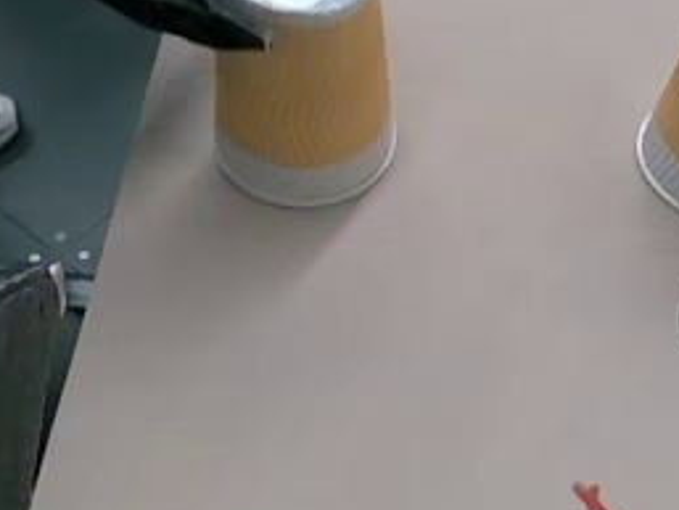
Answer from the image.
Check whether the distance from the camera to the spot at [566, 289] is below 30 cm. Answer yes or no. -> no
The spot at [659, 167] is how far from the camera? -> ~38.9 cm
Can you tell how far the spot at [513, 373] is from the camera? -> ~35.1 cm
